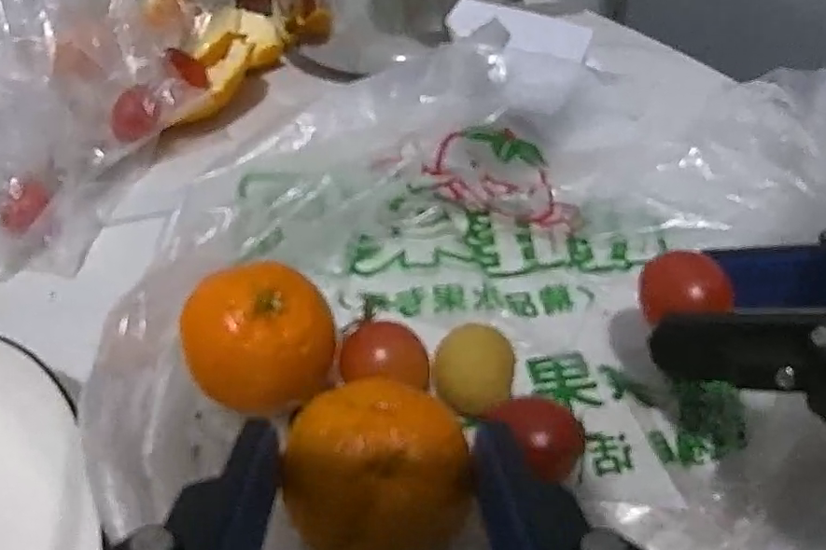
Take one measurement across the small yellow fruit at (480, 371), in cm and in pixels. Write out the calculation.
True size: about 2.3 cm
Opposite edges: (432, 364), (514, 376)
Apparent size = sqrt((514 - 432)^2 + (376 - 364)^2) = 83 px
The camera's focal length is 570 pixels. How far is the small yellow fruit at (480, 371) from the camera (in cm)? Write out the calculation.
Distance from the camera = focal length * true size / apparent size = 570 * 2.3 / 83 = 15.8 cm
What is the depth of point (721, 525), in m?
0.128
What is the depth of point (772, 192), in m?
0.195
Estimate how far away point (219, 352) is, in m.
0.141
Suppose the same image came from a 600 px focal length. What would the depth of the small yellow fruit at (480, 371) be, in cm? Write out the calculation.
Distance from the camera = focal length * true size / apparent size = 600 * 2.3 / 83 = 16.6 cm
